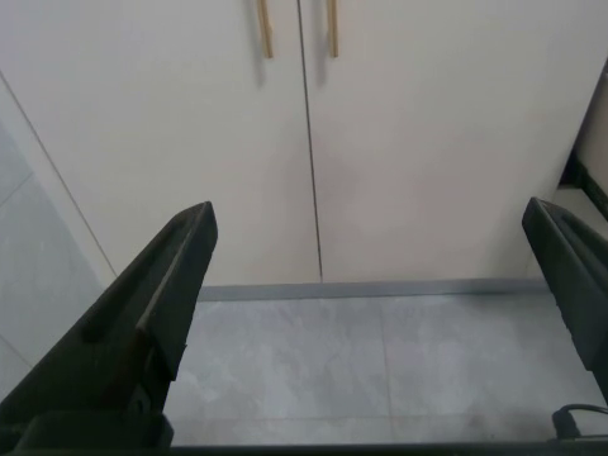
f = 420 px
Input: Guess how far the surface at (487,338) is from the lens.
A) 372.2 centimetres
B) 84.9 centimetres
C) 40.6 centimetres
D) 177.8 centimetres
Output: B
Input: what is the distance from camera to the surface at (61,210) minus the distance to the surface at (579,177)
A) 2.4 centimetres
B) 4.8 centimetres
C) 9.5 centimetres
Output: C
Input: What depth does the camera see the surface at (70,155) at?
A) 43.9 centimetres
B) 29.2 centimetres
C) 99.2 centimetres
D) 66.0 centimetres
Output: D
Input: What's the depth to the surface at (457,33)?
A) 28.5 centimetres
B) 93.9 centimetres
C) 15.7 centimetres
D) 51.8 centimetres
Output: D
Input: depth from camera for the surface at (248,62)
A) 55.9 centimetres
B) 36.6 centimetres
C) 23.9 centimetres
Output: A
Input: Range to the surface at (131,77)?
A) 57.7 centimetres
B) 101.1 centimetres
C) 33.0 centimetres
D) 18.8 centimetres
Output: A
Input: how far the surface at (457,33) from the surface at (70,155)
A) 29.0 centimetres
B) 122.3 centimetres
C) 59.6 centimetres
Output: C
